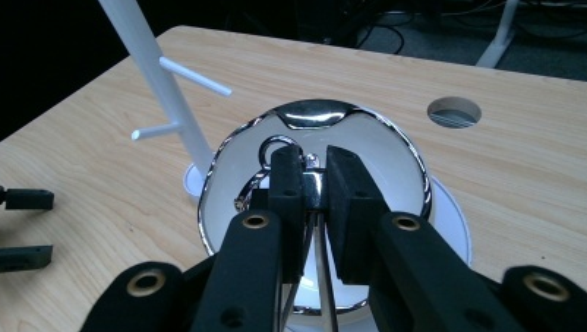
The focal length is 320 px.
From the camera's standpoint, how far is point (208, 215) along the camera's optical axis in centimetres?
19.1

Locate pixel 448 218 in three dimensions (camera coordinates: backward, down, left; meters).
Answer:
(-0.234, 0.038, -0.113)

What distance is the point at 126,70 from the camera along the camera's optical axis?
0.536 m

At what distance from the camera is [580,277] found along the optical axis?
20.7 cm

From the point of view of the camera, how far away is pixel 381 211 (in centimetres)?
8.0

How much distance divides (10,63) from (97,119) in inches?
14.57

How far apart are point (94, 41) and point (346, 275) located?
0.889m

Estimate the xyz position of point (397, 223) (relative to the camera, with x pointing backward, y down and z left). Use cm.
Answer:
(-7.5, 1.3, -2.4)

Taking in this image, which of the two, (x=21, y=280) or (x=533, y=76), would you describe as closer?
(x=21, y=280)

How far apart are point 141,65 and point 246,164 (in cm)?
10.0

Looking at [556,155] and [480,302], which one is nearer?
[480,302]

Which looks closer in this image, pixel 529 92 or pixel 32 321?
pixel 32 321

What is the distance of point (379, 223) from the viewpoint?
0.075m

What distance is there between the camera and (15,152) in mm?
433

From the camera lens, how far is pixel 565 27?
1.436 m

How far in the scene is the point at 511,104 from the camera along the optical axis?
31.6 cm

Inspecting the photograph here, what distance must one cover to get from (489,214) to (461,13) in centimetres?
176.4
